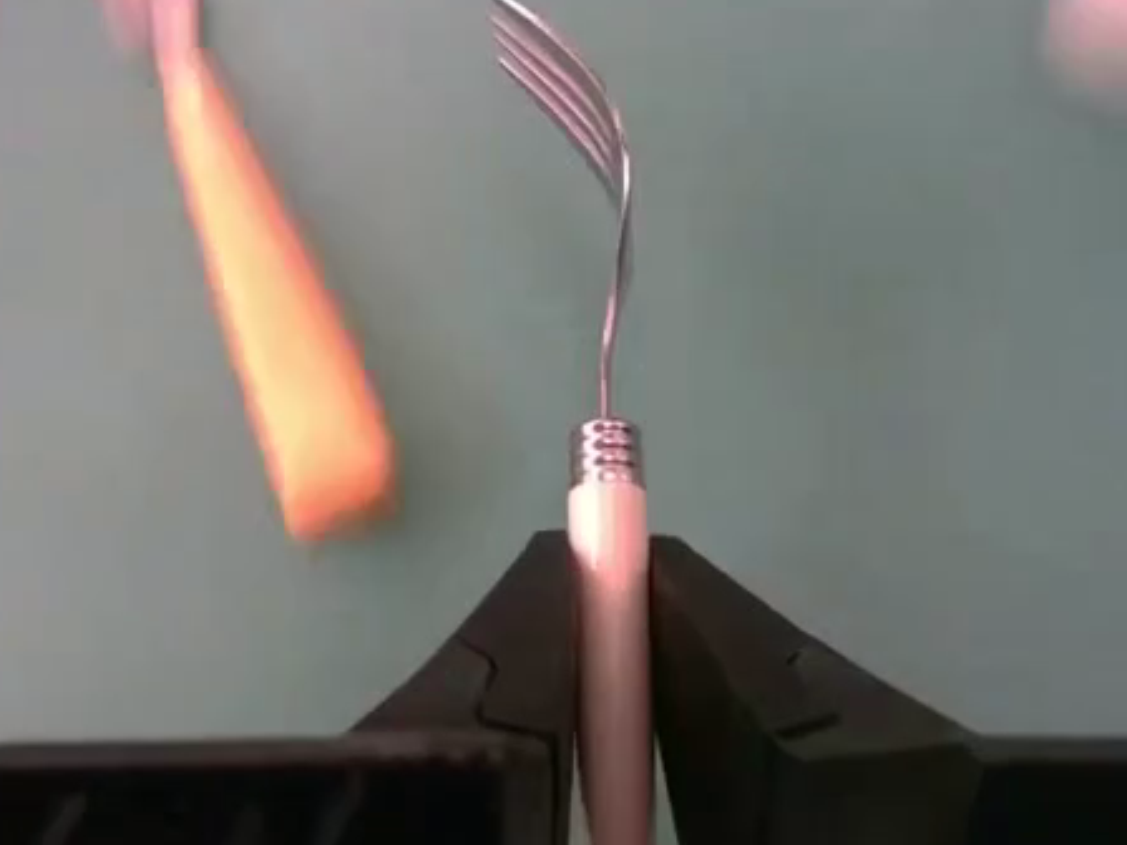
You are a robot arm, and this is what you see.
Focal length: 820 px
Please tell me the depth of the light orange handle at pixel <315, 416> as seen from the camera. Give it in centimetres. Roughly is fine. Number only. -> 13
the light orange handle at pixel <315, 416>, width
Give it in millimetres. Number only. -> 18
